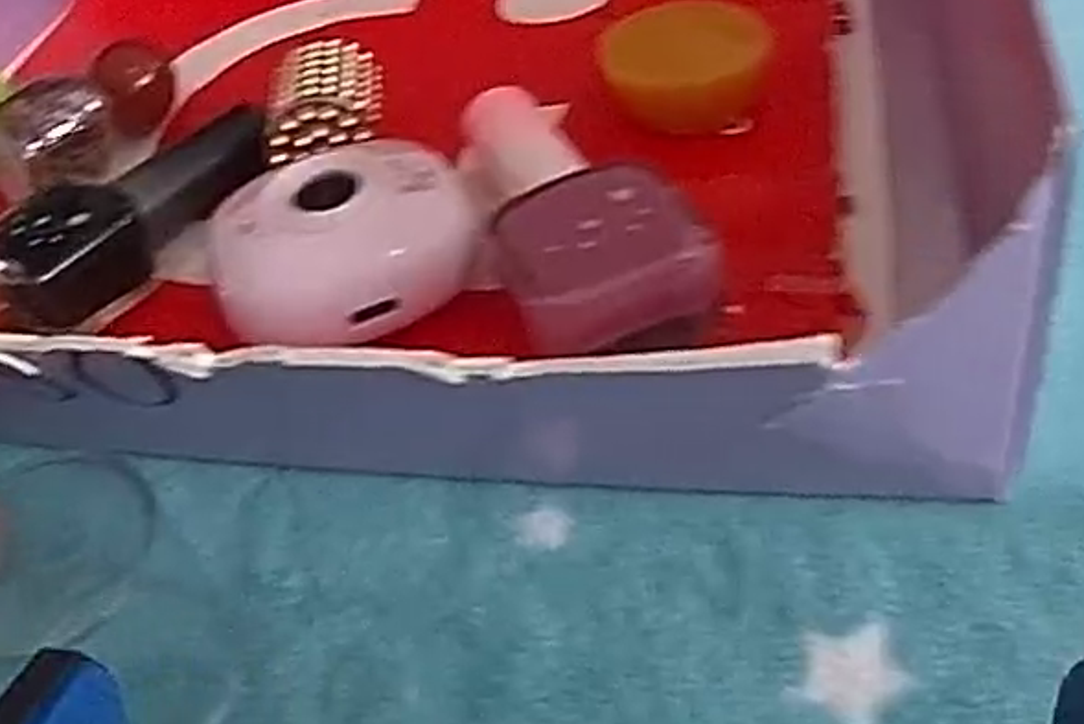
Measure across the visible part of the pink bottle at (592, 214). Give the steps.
True size ≈ 3.3 cm
Opposite edges: (490, 238), (679, 195)
Apparent size = √((679 − 490)² + (238 − 195)²) = 194 px
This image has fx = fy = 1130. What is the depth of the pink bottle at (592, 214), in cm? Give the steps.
Distance = focal length × true size / apparent size = 1130 × 3.3 / 194 = 19.2 cm
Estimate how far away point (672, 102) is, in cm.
22.6
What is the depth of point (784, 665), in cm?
14.8
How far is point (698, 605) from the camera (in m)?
0.16
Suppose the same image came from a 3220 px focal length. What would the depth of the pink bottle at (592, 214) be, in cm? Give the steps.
Distance = focal length × true size / apparent size = 3220 × 3.3 / 194 = 54.8 cm
